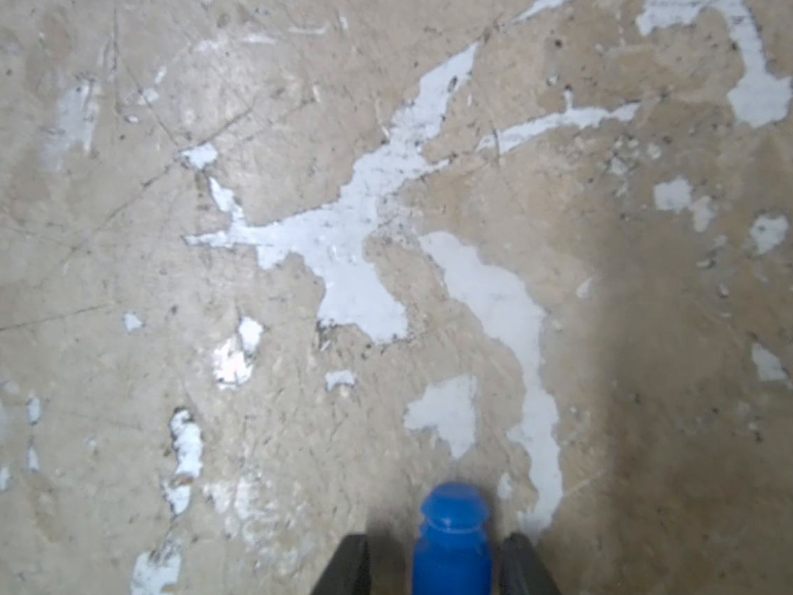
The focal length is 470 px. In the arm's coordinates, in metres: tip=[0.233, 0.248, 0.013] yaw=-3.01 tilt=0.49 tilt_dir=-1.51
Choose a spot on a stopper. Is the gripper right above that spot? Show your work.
Stopper: at (452, 568)
Where the gripper would land: (435, 564)
Error right in the picture: about 0.003 m
Error up in the picture: about 0.003 m
Picture right, in the arm's axes = (cos(yaw), sin(yaw)) = (cos(-3.01), sin(-3.01)) = (-0.991, -0.131)
Picture up, in the arm's axes = (-sin(yaw), cos(yaw)) = (0.131, -0.991)
Move = error right * picture right + error up * picture up = 0.003 * (-0.991, -0.131) + 0.003 * (0.131, -0.991) = (-0.003, -0.003) m
Goal = tip + move = (0.233, 0.248) + (-0.003, -0.003) = (0.230, 0.245) m
Distance to move = sqrt((-0.003)^2 + (-0.003)^2) = 0.004 m
Lined up (within 0.02 m)? 0.004 < 0.02, so yes
